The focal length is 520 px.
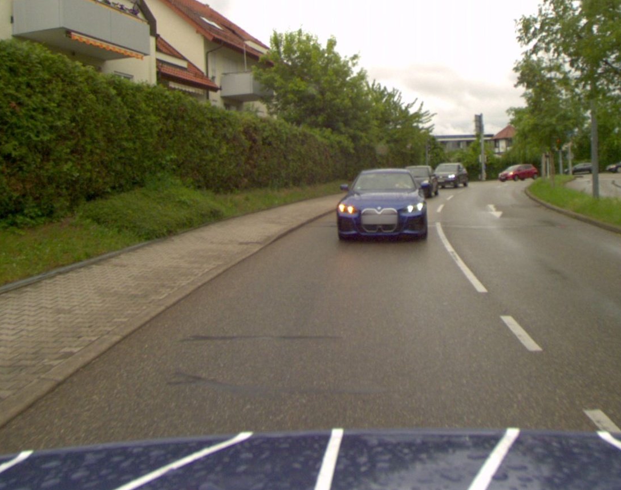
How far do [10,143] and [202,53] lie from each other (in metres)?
21.2

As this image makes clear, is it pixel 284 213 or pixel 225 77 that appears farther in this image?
pixel 225 77

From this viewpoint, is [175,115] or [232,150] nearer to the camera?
[175,115]

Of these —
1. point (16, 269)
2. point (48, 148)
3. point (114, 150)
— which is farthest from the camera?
point (114, 150)

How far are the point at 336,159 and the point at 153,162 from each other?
16.1m

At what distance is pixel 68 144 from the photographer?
9.78 meters

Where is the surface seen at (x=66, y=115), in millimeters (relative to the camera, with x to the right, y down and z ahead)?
(-4575, -2460, 9791)

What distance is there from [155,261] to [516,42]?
31.6 ft

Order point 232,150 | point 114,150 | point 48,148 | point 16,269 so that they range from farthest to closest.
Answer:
point 232,150, point 114,150, point 48,148, point 16,269

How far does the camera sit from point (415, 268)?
8406 mm

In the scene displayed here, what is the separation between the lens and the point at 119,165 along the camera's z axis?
11.8 meters

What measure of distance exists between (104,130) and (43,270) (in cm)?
403

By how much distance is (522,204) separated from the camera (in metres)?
19.3

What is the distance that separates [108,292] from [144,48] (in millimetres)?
14466

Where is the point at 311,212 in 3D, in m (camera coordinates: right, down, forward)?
(0.04, -1.12, 17.23)

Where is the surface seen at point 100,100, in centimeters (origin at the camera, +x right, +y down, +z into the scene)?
(-439, -304, 1081)

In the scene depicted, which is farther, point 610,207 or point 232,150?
point 232,150

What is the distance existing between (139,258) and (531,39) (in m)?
10.1

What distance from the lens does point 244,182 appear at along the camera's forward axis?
1767 centimetres

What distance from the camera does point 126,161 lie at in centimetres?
1198

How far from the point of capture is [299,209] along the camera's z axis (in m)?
18.4

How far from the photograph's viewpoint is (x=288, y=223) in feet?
46.9

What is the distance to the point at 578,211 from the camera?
14077mm
